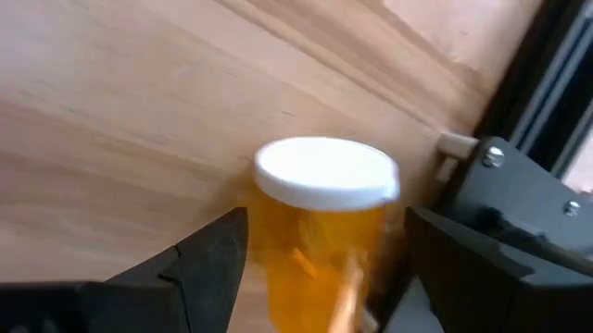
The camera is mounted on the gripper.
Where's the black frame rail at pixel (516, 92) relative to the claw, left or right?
right
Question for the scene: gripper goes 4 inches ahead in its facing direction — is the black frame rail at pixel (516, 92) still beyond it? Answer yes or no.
No
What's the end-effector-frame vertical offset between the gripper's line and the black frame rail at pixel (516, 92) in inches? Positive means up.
1.5
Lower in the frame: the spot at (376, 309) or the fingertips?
The spot at (376, 309)
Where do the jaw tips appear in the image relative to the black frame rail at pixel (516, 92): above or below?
Below
